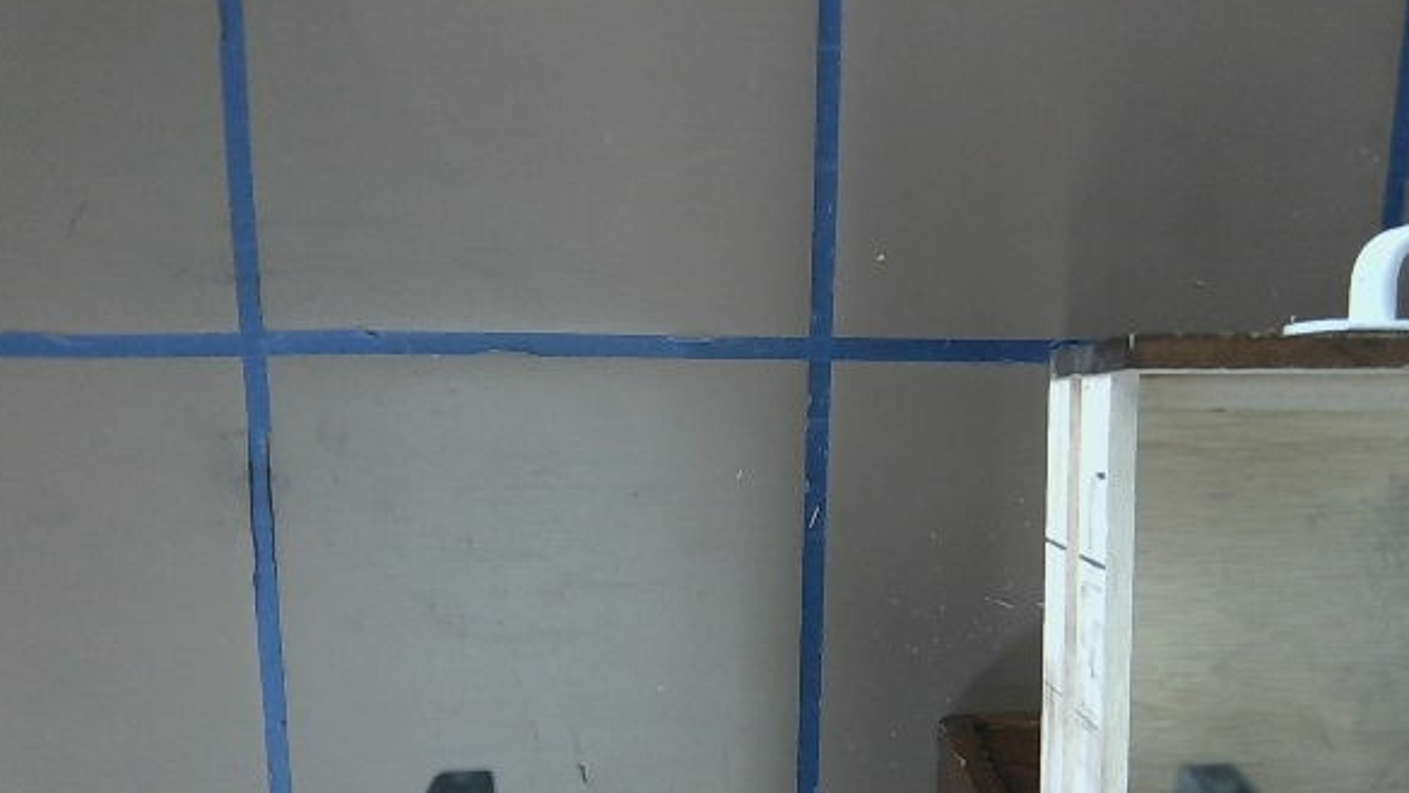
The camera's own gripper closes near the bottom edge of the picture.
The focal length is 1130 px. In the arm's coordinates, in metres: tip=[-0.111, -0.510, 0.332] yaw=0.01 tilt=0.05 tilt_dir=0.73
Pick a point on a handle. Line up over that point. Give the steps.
Handle: at (1374, 278)
Spot straight below the gripper: (770, 463)
Error right in the picture ≈ 0.176 m
Error up in the picture ≈ 0.072 m
Picture right, in the arm's axes = (cos(yaw), sin(yaw)) = (cos(0.01), sin(0.01)) = (1.000, 0.010)
Picture up, in the arm's axes = (-sin(yaw), cos(yaw)) = (-0.010, 1.000)
Move = error right * picture right + error up * picture up = 0.176 * (1.000, 0.010) + 0.072 * (-0.010, 1.000) = (0.175, 0.074) m
Target = tip + move = (-0.111, -0.510) + (0.175, 0.074) = (0.064, -0.436) m
Length of the move = sqrt(0.175^2 + 0.074^2) = 0.190 m
Lined up to begin with (within 0.02 m)? 0.190 >= 0.02, so no
